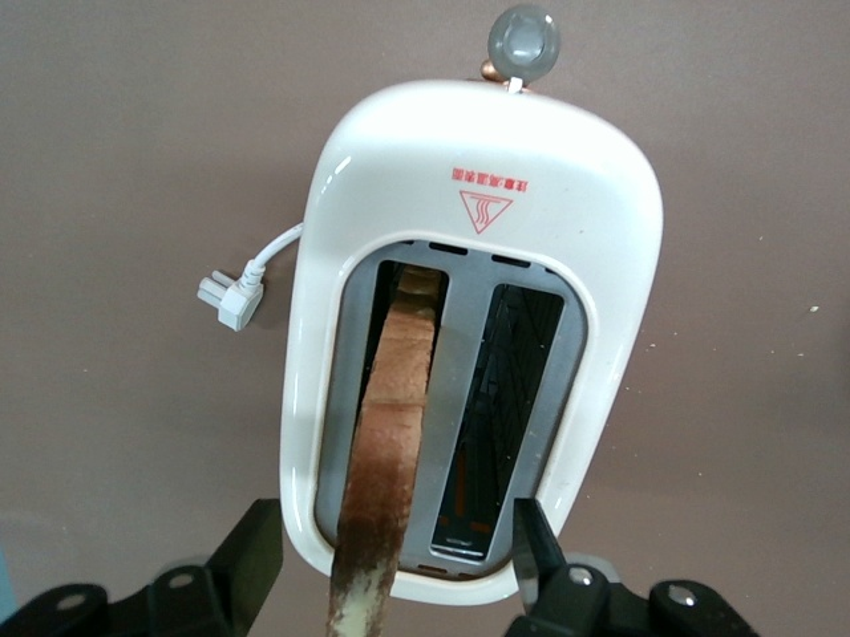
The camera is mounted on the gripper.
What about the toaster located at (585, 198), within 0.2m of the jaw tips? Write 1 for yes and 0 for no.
1

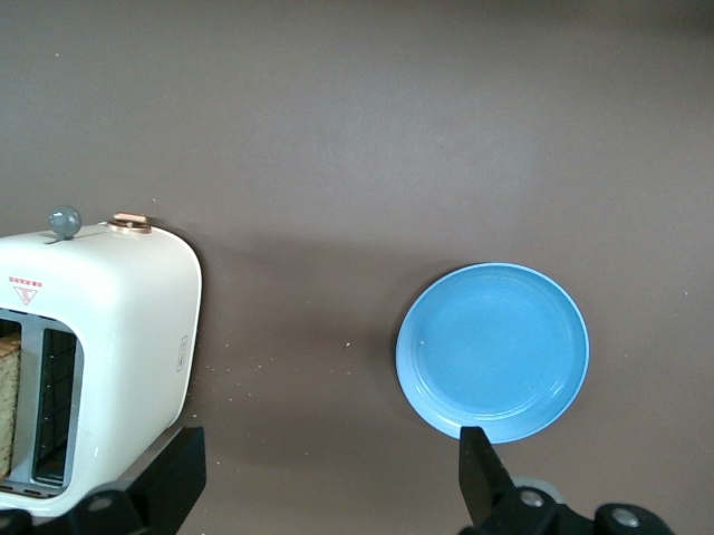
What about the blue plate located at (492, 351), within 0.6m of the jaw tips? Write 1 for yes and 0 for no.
1

